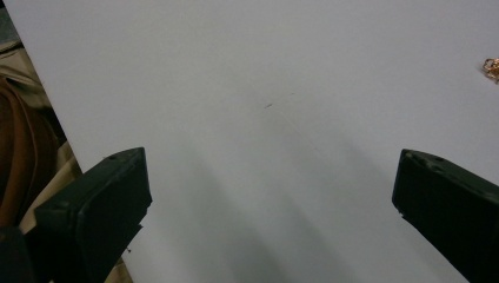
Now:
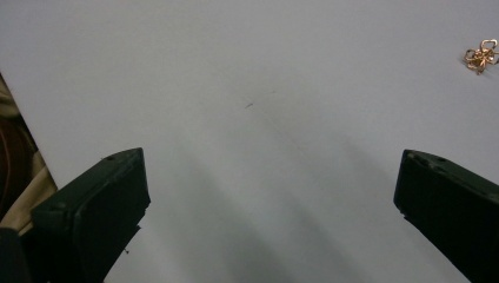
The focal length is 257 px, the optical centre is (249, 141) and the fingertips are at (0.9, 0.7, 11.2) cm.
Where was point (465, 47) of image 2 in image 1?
[485, 56]
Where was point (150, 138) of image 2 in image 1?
[171, 134]
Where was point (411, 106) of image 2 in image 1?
[427, 112]
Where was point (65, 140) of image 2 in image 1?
[92, 133]
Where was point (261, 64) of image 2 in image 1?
[281, 66]
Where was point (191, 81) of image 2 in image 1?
[212, 81]
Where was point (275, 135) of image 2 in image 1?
[293, 135]
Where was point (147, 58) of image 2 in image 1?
[171, 57]
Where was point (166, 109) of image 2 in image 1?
[188, 106]
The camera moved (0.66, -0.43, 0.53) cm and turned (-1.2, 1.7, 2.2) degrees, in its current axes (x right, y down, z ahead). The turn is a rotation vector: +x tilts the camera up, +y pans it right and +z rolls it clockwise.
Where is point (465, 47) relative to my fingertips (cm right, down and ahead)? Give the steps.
Same point in image 1: (485, 56)
Lens distortion: small
Without the rotation = (485, 56) rotated by (1.2, -1.7, -2.2) degrees = (470, 44)
Shift in x = 470 - 465 = 5 px, too small to triangulate
Estimated depth ≈ 17.9 cm
Right of the camera ≈ 15.3 cm
Down from the camera ≈ -6.6 cm
From the fingertips = (right, down, depth) - fingertips = (15.3, -6.6, 17.9) - (0.9, 0.7, 11.2) = (14.4, -7.3, 6.7) cm
If I closed now, would that point be between the fingertips? no
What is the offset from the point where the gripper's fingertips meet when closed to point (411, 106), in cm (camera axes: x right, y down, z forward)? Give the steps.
Same point in image 1: (427, 112)
Lens distortion: small
Without the rotation = (427, 112) rotated by (1.2, -1.7, -2.2) degrees = (415, 101)
Shift in y = 101 - 106 = -5 px, too small to triangulate
Estimated depth ≈ 15.9 cm
Right of the camera = (x - centre x) × depth / focal length = (411 - 249) × 15.9 / 257 = 10.0 cm
Down from the camera = (y - centre y) × depth / focal length = (106 - 141) × 15.9 / 257 = -2.2 cm
From the fingertips = (right, down, depth) - fingertips = (10.0, -2.2, 15.9) - (0.9, 0.7, 11.2) = (9.1, -2.9, 4.7) cm
If I closed now, would that point be between the fingertips? no
